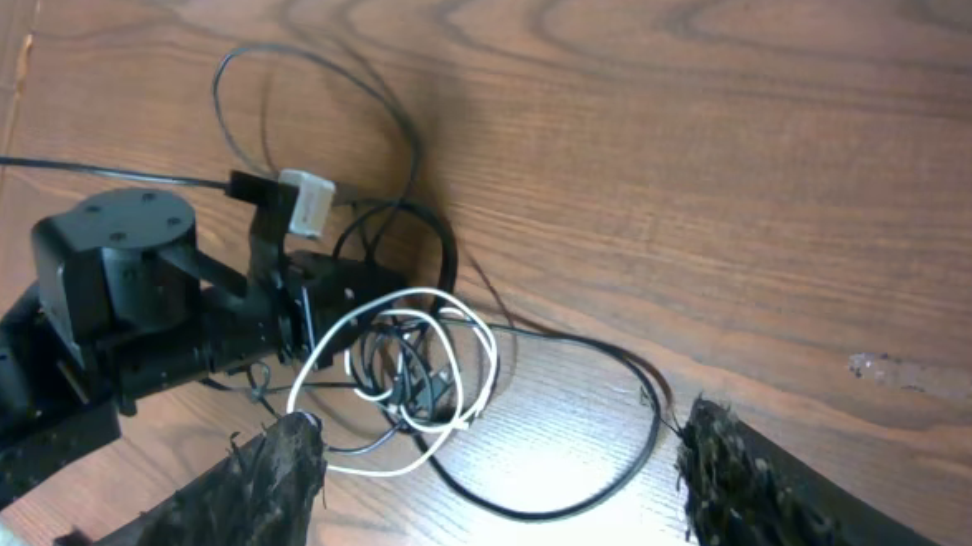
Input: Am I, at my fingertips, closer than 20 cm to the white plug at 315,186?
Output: No.
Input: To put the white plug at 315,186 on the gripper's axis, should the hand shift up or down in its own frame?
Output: Down.
